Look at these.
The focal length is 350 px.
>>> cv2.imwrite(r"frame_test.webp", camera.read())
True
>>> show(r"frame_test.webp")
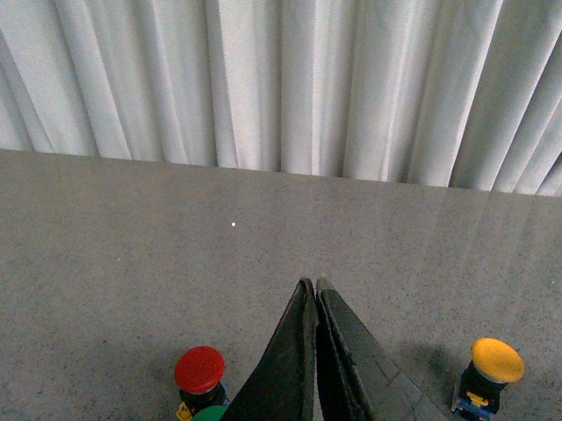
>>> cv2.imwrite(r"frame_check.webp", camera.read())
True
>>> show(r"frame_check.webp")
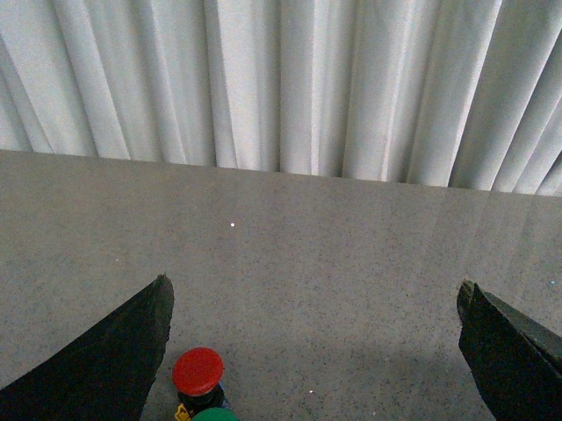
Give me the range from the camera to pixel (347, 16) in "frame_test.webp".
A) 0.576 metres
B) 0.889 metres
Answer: A
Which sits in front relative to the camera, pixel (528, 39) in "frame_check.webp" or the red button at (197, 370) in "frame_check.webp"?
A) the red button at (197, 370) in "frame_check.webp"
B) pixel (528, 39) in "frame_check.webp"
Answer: A
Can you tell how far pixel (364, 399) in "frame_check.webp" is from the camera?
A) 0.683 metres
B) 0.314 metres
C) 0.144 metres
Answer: B
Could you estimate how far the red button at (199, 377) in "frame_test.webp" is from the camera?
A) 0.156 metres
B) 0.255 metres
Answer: B
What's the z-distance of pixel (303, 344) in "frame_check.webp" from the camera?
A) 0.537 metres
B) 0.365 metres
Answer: B
